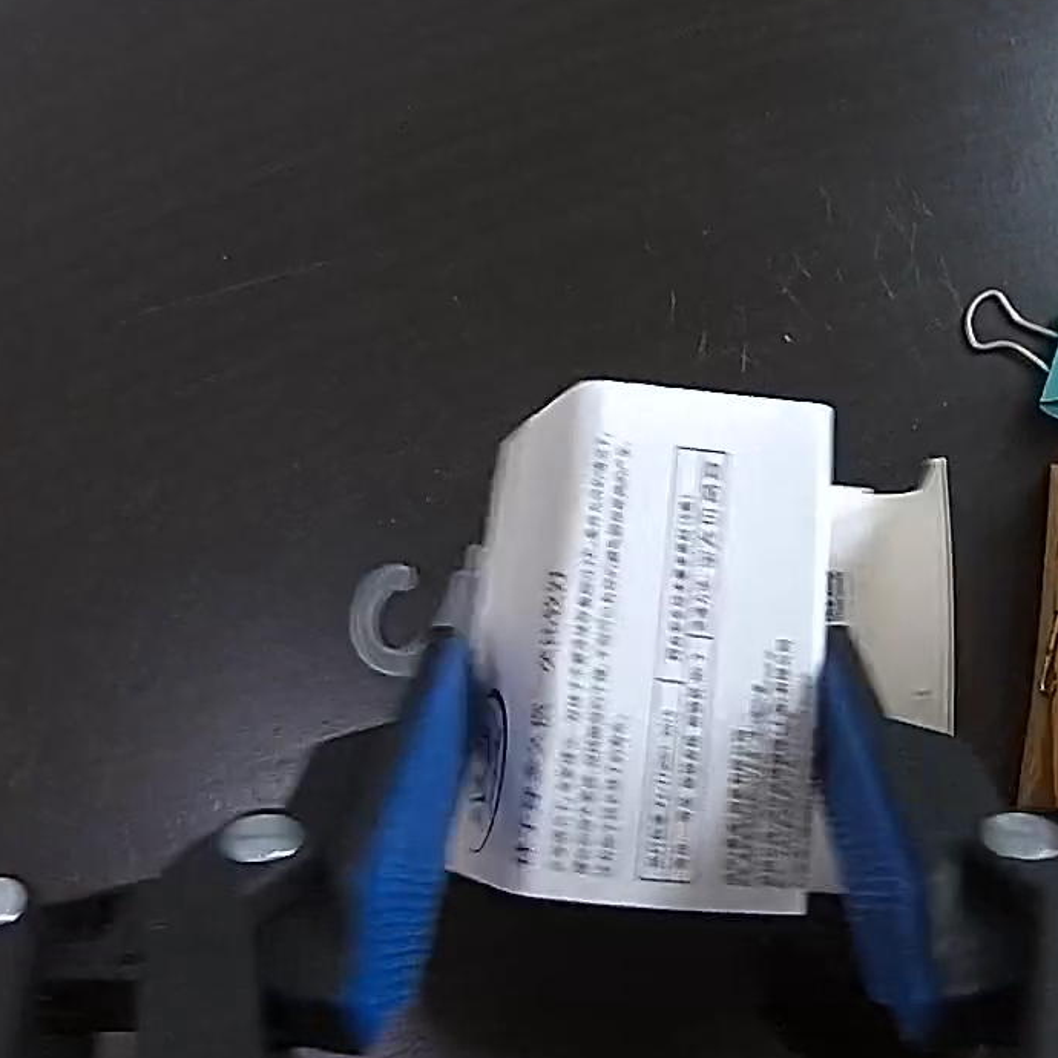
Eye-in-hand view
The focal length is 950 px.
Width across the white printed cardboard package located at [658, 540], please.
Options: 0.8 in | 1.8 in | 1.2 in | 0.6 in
1.8 in
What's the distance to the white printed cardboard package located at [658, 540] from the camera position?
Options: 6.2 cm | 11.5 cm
11.5 cm
